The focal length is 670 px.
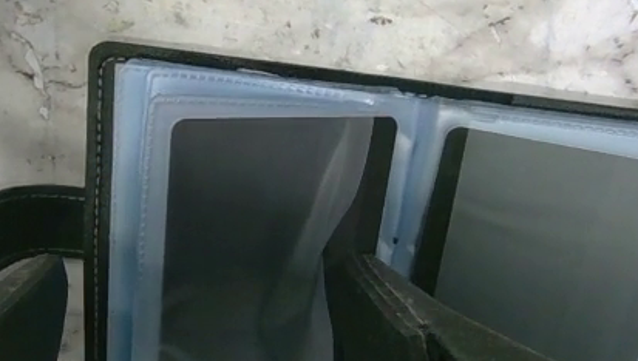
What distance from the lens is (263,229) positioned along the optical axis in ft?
0.534

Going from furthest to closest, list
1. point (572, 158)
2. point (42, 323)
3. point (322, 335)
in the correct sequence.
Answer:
point (322, 335) > point (572, 158) > point (42, 323)

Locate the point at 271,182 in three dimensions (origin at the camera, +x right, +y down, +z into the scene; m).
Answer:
(-0.012, 0.001, 0.160)

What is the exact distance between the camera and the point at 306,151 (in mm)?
158

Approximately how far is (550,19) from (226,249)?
0.295 feet

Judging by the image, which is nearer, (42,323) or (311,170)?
(42,323)

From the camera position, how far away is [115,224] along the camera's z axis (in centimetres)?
16.7

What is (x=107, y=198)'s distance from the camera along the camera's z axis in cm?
16.7

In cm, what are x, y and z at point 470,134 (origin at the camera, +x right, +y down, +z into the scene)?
(3.2, -1.0, 15.2)

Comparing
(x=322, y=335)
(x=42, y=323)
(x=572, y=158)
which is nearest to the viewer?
(x=42, y=323)

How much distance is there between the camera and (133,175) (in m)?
0.163

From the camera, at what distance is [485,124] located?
151 millimetres

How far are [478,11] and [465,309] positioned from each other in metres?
0.069

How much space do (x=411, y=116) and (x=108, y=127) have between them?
0.240 ft

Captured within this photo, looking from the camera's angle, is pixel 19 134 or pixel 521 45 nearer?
pixel 521 45

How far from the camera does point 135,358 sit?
0.171 meters

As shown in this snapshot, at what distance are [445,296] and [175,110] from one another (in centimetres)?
7.8

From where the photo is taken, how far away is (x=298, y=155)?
0.517 feet

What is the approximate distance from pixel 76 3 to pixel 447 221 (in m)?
0.105

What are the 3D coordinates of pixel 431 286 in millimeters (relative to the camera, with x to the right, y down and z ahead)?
(26, 25, 163)

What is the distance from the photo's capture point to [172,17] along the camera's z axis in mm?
162

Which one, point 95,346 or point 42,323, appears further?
point 95,346

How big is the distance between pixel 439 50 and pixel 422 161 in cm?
2.6
